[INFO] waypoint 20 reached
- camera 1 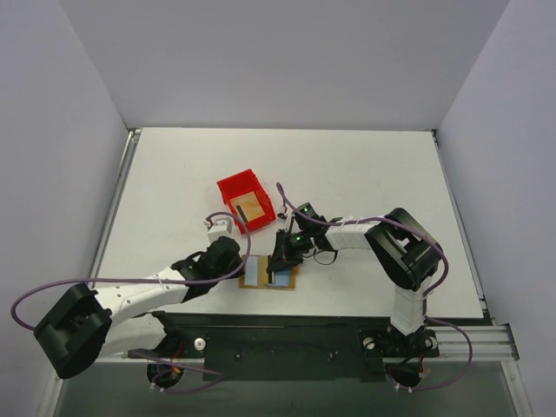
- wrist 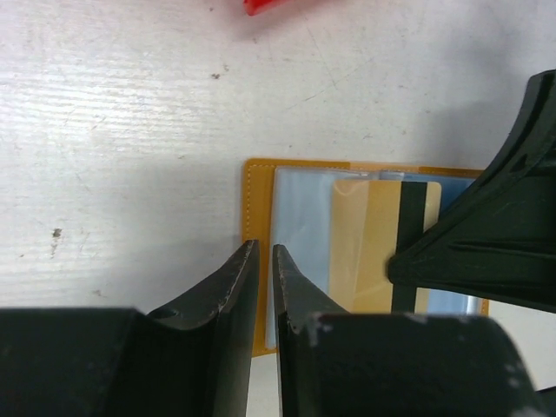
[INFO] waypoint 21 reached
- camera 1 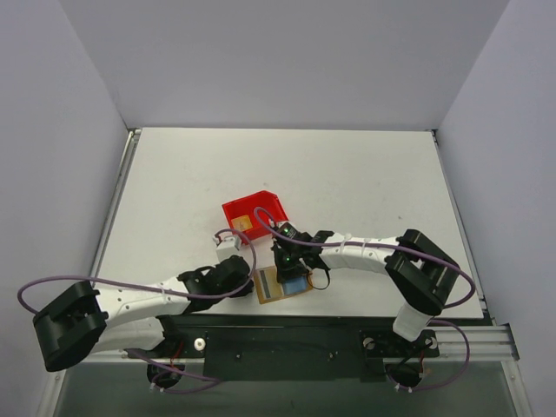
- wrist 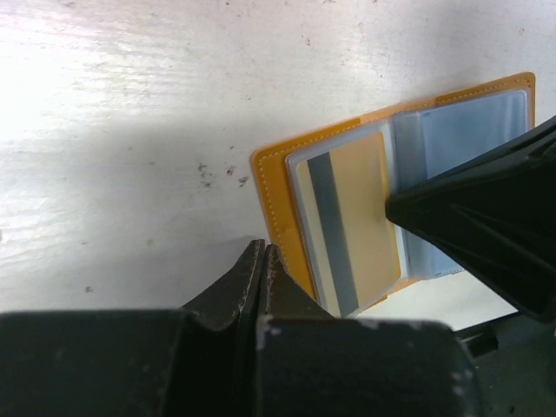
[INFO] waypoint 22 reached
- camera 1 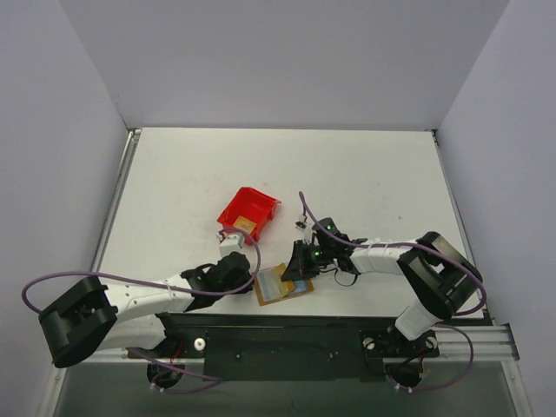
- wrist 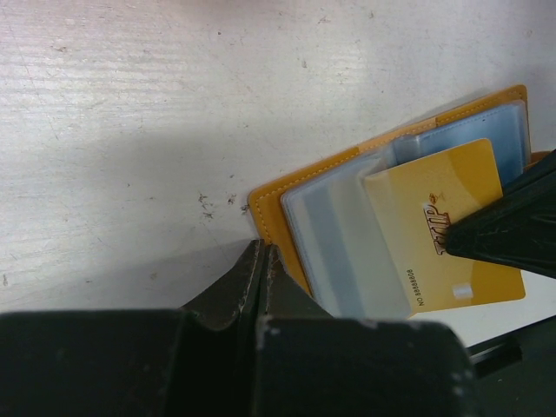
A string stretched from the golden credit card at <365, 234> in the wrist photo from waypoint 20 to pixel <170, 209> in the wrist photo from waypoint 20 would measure 0.099 meters.
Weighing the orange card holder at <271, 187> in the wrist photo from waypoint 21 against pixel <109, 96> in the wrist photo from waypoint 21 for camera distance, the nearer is pixel <109, 96> in the wrist photo from waypoint 21.
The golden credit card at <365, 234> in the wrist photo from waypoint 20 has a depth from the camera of 0.181 meters.
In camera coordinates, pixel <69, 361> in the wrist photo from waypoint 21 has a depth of 0.031 meters.
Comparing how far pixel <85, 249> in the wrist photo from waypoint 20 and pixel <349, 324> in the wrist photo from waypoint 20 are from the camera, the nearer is pixel <349, 324> in the wrist photo from waypoint 20.
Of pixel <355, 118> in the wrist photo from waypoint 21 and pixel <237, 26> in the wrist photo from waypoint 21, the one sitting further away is pixel <355, 118> in the wrist photo from waypoint 21.
